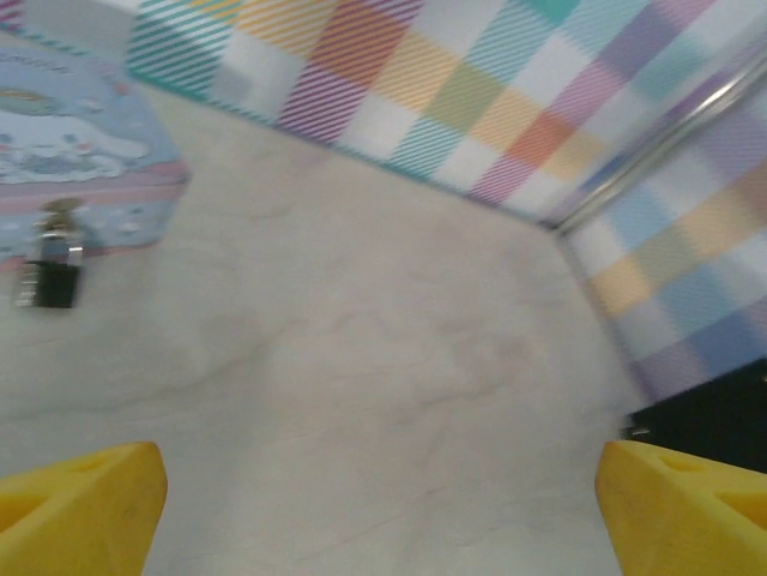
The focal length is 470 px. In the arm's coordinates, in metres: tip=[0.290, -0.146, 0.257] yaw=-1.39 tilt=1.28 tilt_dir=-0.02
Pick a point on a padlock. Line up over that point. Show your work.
Padlock: at (50, 270)
Where the gripper would land: below the image
Offset right in the image ≈ -0.108 m
Offset up in the image ≈ 0.174 m
Image right, in the arm's axes = (cos(yaw), sin(yaw)) = (cos(-1.39), sin(-1.39)) = (0.180, -0.984)
Image up, in the arm's axes = (-sin(yaw), cos(yaw)) = (0.984, 0.180)
Move = offset right × image right + offset up × image up = -0.108 × (0.180, -0.984) + 0.174 × (0.984, 0.180) = (0.152, 0.138) m
Goal = tip + move = (0.290, -0.146) + (0.152, 0.138) = (0.442, -0.008) m
Distance to move = √(0.152² + 0.138²) = 0.205 m
Already lined up (within 0.02 m)? 0.205 ≥ 0.02, so no
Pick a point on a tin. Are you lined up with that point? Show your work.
Tin: at (72, 156)
Where the gripper would land: below the image
Offset right in the image ≈ -0.124 m
Offset up in the image ≈ 0.226 m
Image right, in the arm's axes = (cos(yaw), sin(yaw)) = (cos(-1.39), sin(-1.39)) = (0.180, -0.984)
Image up, in the arm's axes = (-sin(yaw), cos(yaw)) = (0.984, 0.180)
Move = offset right × image right + offset up × image up = -0.124 × (0.180, -0.984) + 0.226 × (0.984, 0.180) = (0.200, 0.163) m
Goal = tip + move = (0.290, -0.146) + (0.200, 0.163) = (0.490, 0.017) m
Distance to move = √(0.200² + 0.163²) = 0.258 m
Lined up (within 0.02 m)? 0.258 ≥ 0.02, so no
